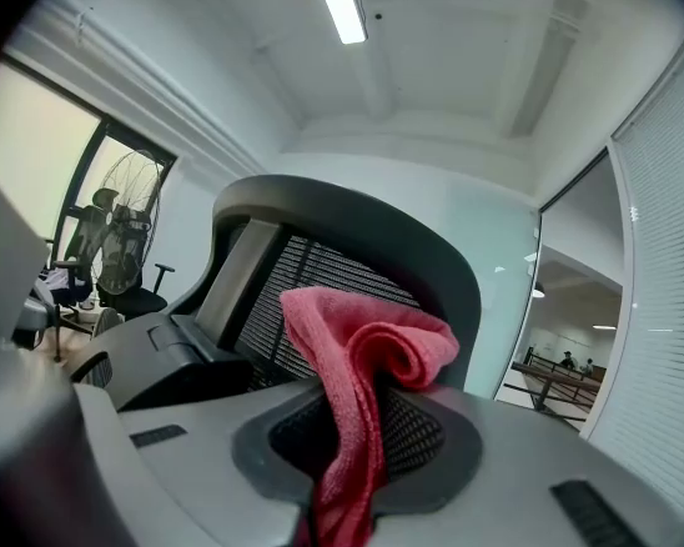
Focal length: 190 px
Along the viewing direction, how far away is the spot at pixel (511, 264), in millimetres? Somewhere near 1166 mm.
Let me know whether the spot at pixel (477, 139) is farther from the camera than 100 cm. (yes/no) yes
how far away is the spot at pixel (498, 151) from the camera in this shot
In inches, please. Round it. I'd say 56 in.
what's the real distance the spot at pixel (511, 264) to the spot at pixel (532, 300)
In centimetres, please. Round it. Best guess: 35 cm.
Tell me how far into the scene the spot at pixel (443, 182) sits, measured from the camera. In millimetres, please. The camera is 1501 mm from the spot at pixel (443, 182).
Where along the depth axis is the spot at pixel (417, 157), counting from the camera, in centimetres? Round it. 171 cm.
